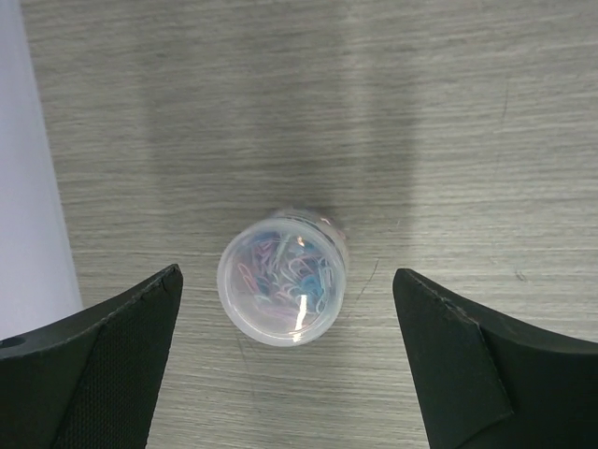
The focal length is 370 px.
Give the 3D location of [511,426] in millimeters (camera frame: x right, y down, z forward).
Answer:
(42, 40, 72)

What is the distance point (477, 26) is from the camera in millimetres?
175

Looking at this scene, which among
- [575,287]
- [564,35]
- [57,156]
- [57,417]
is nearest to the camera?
[57,417]

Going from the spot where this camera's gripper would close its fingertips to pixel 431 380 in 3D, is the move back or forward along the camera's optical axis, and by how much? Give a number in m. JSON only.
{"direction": "back", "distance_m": 0.040}

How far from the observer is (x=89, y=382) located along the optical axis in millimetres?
79

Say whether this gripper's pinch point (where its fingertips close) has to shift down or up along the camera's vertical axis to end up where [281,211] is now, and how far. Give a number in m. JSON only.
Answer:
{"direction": "up", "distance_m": 0.027}

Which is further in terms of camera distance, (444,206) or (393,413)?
(393,413)

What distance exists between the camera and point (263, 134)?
0.675 feet

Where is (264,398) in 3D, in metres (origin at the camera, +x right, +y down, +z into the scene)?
(-0.024, 0.118, 0.251)

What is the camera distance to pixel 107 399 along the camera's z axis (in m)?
0.087

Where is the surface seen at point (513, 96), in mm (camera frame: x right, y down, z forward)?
(106, -64, 180)

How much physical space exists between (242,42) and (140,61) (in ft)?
0.201

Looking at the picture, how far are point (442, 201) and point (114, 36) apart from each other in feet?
0.674

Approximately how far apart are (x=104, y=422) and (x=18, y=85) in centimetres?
23.2

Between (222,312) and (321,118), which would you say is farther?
(222,312)

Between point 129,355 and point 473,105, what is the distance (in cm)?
18.6

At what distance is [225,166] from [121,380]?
141 millimetres

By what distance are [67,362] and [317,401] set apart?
0.203 metres

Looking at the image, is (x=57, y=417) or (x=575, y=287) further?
(x=575, y=287)

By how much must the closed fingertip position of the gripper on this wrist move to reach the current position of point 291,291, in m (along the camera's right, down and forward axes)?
(0.000, 0.012, 0.024)

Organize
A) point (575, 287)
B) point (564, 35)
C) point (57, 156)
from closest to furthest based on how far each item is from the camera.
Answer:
point (564, 35), point (575, 287), point (57, 156)

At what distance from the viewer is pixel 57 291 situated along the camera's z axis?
25.7 cm

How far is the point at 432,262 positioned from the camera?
20.8 centimetres

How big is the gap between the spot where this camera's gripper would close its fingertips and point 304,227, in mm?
24

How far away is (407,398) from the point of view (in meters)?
0.232

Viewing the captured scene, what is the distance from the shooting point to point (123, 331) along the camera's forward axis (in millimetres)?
96

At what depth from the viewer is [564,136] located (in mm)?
180
